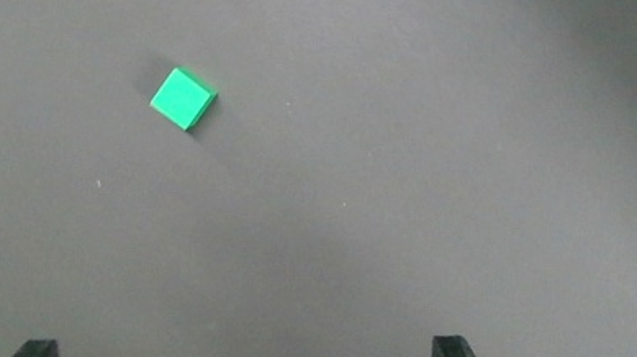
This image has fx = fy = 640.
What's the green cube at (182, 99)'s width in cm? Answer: 3.9 centimeters
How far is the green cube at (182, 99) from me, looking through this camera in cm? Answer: 51.8 centimeters
